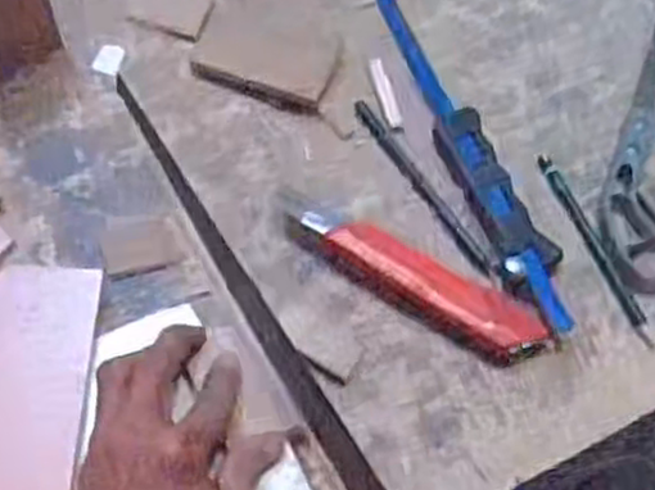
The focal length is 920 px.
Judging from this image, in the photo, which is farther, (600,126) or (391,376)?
(600,126)

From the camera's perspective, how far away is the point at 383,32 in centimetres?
63.2

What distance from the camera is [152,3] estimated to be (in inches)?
25.28

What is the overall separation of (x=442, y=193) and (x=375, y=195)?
41 millimetres

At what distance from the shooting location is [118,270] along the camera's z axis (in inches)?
21.70

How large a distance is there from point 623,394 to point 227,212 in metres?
0.255

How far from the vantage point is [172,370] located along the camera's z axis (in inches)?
18.03

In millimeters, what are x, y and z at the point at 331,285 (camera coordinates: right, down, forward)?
(2, 25, 550)

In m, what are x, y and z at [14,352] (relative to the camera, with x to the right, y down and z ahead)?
(-0.171, 0.058, 0.488)

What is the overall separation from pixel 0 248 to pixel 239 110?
0.182 m

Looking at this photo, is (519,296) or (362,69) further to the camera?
(362,69)

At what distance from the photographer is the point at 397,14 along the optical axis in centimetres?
64.2

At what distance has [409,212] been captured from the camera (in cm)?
56.9

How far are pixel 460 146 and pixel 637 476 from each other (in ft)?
2.746

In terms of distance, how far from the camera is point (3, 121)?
1.948ft

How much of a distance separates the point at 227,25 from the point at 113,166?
12.8 centimetres

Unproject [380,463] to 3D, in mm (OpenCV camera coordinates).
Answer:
(29, 120, 495)

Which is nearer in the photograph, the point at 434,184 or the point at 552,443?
the point at 552,443

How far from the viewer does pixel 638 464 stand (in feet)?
4.133

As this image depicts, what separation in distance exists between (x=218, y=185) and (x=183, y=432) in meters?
0.210

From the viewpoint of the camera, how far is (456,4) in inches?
25.68
